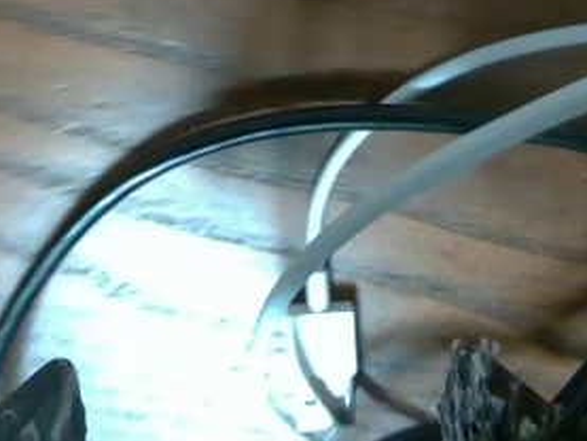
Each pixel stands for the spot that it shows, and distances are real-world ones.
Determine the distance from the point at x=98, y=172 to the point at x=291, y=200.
~38 mm
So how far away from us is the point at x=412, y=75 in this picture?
~123 mm
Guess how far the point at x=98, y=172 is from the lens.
~132 mm
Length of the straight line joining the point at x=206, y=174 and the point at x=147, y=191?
~12 mm
